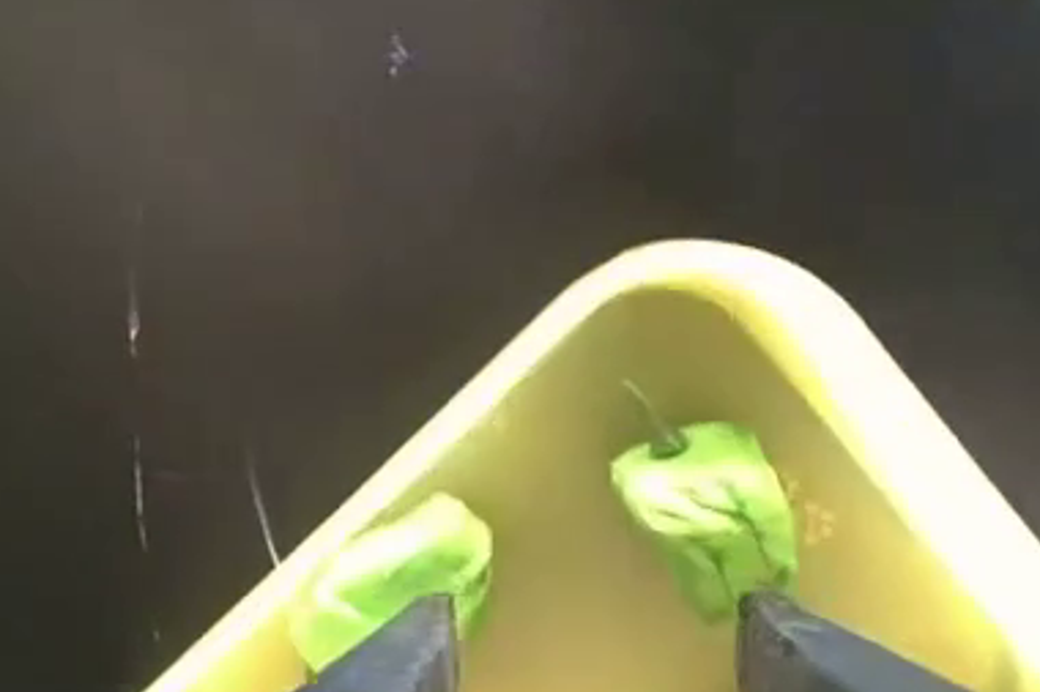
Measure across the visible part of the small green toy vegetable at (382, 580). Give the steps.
Physical size ≈ 3.0 cm
Opposite edges: (311, 598), (492, 555)
Apparent size = √((492 - 311)² + (598 - 555)²) = 186 px
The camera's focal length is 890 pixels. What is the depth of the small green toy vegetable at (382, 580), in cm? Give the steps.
Distance from the camera = focal length × physical size / apparent size = 890 × 3.0 / 186 = 14.4 cm
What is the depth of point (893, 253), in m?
0.143
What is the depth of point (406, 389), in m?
0.160
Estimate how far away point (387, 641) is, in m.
0.088
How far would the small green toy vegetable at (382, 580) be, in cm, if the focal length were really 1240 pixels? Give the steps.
Distance from the camera = focal length × physical size / apparent size = 1240 × 3.0 / 186 = 20.0 cm
